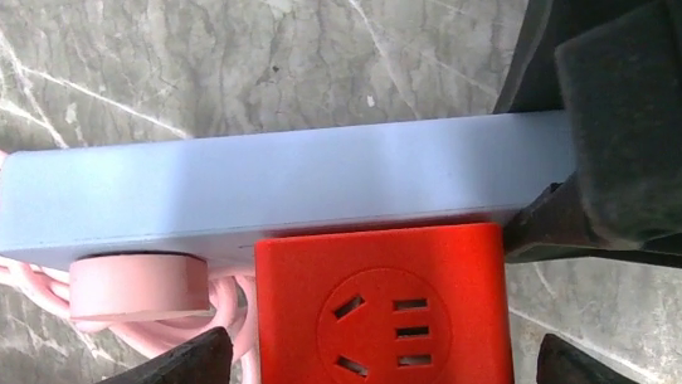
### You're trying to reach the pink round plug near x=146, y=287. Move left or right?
left

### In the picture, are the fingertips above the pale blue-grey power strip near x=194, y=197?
no

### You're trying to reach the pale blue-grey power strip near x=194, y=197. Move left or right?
left

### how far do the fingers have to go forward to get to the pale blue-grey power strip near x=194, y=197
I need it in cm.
1.7 centimeters

